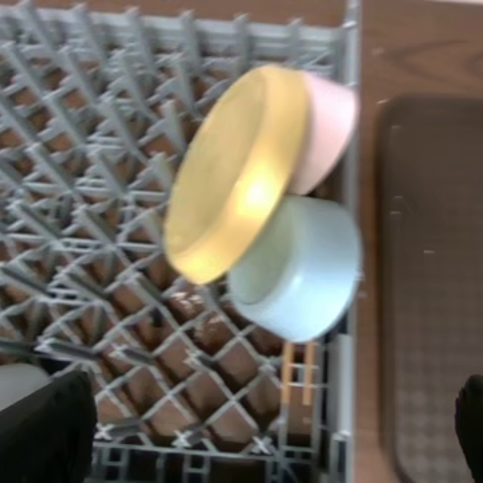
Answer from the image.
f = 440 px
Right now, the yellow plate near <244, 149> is 8 in from the gripper tips.
